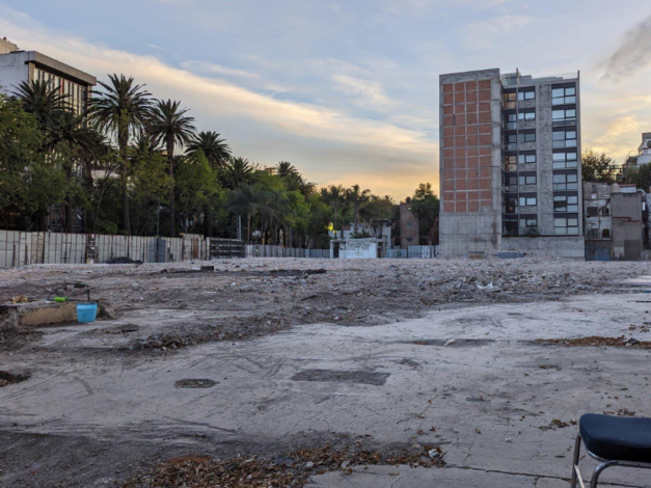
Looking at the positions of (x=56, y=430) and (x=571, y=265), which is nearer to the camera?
(x=56, y=430)

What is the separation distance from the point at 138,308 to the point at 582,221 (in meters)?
59.2

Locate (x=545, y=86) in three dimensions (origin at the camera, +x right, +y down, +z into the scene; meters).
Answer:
(27.40, -19.58, 59.71)

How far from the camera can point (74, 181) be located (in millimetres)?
37355

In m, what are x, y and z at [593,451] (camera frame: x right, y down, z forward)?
(1.08, 0.84, 1.92)

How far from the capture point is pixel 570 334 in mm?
6813

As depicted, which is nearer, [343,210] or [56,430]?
[56,430]

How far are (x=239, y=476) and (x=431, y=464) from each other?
3.77 ft

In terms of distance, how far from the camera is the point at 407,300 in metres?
11.5

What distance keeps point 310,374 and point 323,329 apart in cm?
278

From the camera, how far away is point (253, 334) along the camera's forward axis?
24.7 feet

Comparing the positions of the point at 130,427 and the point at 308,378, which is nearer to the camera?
the point at 130,427

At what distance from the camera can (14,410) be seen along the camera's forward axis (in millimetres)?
4350

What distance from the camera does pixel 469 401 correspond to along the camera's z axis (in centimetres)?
400

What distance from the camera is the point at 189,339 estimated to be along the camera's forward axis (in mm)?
7119

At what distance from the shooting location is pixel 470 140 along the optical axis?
199 ft

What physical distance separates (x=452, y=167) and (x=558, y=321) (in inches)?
2210

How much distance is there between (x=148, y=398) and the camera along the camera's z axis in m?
4.53

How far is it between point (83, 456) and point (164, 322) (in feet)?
17.7

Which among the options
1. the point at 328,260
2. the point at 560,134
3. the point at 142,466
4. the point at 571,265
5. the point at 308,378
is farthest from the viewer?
the point at 560,134

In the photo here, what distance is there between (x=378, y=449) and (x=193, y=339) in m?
4.54

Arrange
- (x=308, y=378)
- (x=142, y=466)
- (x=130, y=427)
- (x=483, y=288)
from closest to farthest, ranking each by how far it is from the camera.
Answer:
(x=142, y=466) → (x=130, y=427) → (x=308, y=378) → (x=483, y=288)

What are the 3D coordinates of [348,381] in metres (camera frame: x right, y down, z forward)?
(0.22, 1.33, 4.75)
